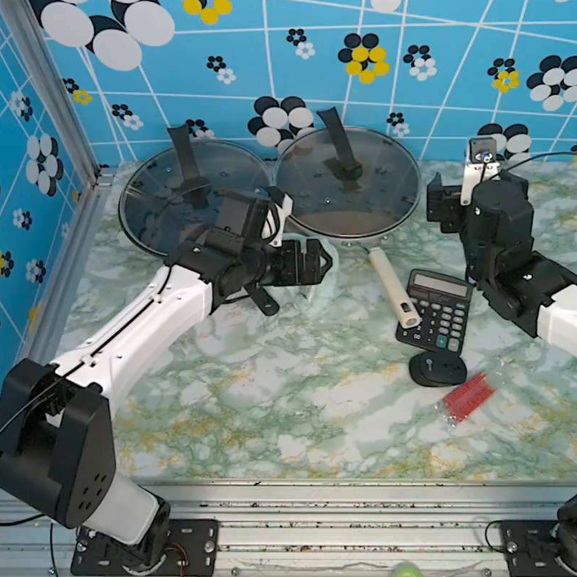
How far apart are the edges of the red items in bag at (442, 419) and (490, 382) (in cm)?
10.4
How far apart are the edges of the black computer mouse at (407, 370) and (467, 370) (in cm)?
10.4
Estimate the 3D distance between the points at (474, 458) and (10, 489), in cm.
66.2
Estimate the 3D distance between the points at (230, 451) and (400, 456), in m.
0.27
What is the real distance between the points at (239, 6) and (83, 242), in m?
0.59
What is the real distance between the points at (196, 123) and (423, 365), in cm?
69.5
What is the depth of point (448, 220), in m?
0.74
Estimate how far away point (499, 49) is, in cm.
102.8
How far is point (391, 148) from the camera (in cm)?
118.2
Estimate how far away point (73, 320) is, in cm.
99.3
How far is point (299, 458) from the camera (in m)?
0.84
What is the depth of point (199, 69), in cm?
107.2
